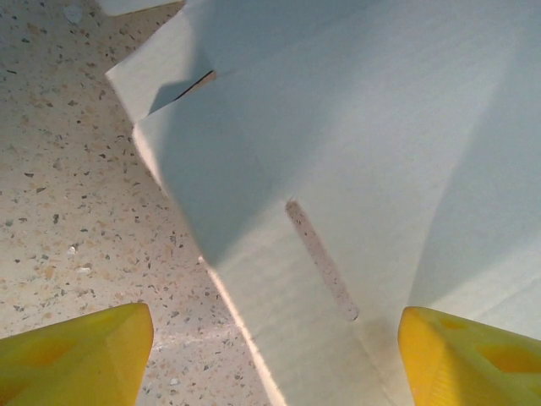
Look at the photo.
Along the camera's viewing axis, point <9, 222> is 14 cm out.
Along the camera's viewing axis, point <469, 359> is 6 cm out.
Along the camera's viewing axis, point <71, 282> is 15 cm out.
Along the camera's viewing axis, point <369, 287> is 11 cm out.
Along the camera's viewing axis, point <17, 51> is 14 cm out.
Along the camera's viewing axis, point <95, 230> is 16 cm out.
